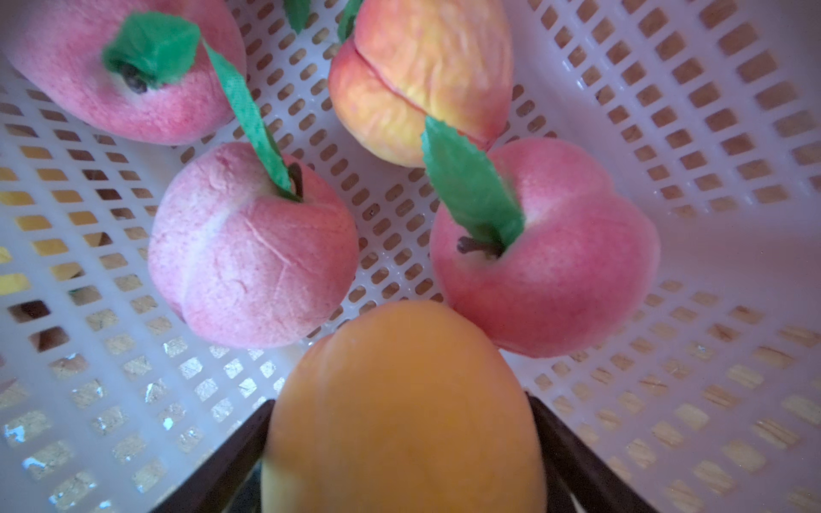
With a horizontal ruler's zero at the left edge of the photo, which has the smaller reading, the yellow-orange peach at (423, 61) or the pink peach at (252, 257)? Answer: the pink peach
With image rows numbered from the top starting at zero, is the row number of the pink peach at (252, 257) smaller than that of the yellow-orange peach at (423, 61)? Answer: no
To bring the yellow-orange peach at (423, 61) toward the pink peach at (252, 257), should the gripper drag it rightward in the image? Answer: no
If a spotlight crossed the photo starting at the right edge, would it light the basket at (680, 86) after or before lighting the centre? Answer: before
